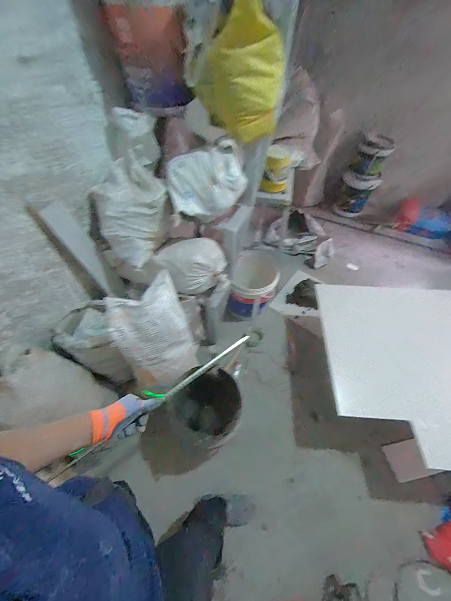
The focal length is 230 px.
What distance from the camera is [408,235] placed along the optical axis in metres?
1.501

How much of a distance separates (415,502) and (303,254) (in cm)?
126.6

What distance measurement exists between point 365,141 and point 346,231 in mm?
541

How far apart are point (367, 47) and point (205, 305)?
4.960ft

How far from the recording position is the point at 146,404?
1.598 feet

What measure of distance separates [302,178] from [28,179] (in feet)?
4.983

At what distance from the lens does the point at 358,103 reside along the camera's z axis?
1.332 m

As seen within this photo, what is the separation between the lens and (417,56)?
1.171 metres

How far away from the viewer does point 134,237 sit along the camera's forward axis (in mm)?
824

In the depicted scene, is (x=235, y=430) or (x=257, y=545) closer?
(x=257, y=545)

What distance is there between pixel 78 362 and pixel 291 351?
1.017 m

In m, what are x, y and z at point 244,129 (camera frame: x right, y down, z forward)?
(0.055, -0.489, 0.663)

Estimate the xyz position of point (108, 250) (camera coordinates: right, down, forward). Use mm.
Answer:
(-451, -191, 892)

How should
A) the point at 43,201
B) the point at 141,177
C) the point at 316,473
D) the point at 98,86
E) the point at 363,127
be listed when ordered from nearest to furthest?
the point at 98,86
the point at 43,201
the point at 141,177
the point at 316,473
the point at 363,127

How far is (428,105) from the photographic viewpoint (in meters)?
1.302

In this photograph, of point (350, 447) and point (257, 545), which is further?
point (350, 447)

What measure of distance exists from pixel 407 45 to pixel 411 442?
185.2 centimetres

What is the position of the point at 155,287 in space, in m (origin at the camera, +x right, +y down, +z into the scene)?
(-0.239, -0.046, 0.793)

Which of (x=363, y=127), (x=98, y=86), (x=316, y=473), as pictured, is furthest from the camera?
(x=363, y=127)

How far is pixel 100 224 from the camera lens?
0.796 m

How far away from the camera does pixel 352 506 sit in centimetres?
90.2

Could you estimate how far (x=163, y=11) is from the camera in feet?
1.444
